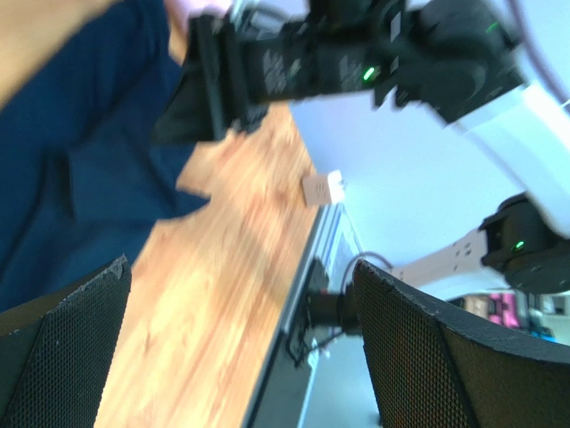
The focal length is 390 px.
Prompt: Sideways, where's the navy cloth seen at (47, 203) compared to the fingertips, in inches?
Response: Roughly 6.3in to the left.

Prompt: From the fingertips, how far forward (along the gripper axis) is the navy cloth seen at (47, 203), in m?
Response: That'd be 0.130m.

